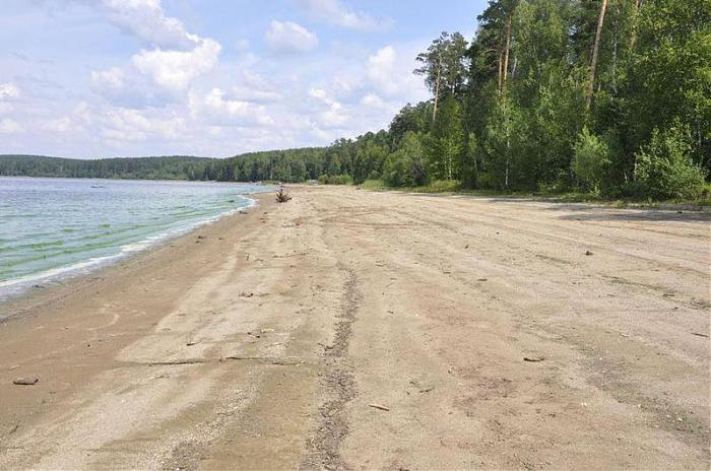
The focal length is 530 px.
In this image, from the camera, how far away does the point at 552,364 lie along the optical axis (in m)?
4.80

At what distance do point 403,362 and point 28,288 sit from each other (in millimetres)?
9135

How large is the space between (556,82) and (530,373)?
40.6m

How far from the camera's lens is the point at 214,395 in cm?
443

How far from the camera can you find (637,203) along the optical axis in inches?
940

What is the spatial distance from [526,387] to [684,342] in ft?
6.39

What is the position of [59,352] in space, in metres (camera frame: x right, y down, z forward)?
(-3.42, 1.36, 6.12)

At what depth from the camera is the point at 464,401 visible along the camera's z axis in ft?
13.5

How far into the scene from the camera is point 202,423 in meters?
3.86

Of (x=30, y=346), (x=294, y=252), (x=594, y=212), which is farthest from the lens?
(x=594, y=212)

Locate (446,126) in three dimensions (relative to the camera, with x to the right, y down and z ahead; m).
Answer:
(9.80, -11.77, 57.12)

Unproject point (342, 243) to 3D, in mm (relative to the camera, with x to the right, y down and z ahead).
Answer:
(-356, 214, 14867)

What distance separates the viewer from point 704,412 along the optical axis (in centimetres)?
371

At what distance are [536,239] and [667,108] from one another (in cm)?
1790

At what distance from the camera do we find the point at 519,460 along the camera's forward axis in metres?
3.23

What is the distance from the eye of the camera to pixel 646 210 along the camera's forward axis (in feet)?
68.0

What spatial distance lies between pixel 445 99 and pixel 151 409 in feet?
206

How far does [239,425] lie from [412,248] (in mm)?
9356

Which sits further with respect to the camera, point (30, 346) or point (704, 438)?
point (30, 346)

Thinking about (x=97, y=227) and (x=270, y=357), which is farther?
(x=97, y=227)

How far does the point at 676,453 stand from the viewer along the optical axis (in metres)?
3.22

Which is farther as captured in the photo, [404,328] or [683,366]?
[404,328]

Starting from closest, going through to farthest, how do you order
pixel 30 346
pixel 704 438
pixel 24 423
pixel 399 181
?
pixel 704 438 < pixel 24 423 < pixel 30 346 < pixel 399 181
